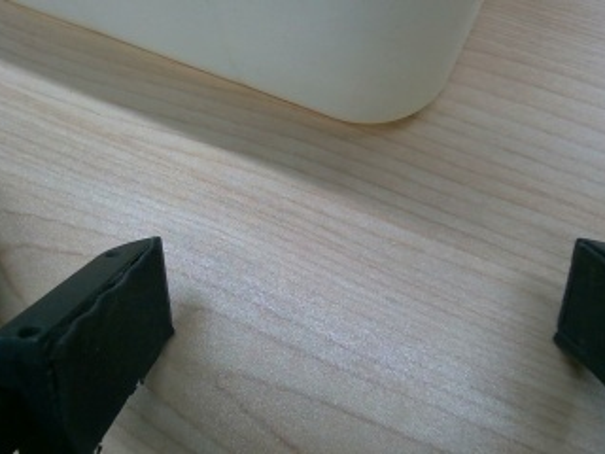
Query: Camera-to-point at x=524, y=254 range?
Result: 4.0 in
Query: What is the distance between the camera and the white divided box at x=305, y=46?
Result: 3.9 in
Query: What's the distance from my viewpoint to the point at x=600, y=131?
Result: 4.6 in
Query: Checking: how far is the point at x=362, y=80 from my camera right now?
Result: 3.9 in
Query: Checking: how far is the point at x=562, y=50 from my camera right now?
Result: 5.3 in
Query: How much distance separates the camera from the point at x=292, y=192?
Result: 4.5 in
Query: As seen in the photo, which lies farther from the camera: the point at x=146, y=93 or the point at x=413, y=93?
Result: the point at x=146, y=93
